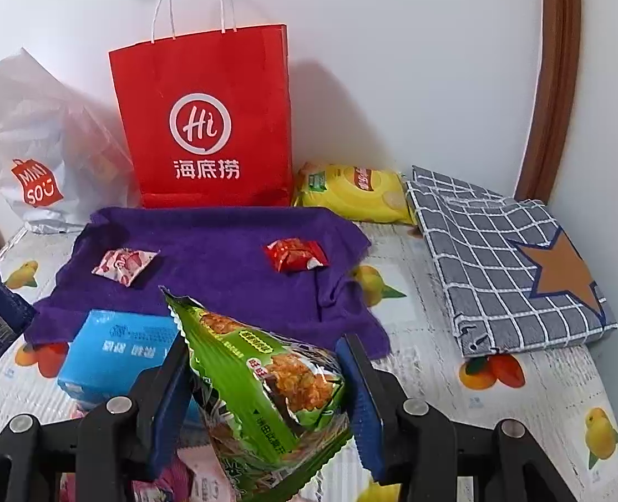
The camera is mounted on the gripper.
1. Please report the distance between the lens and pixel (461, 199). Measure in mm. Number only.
521
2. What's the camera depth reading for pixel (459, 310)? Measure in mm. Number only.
328
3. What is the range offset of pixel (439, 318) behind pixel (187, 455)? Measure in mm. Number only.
143
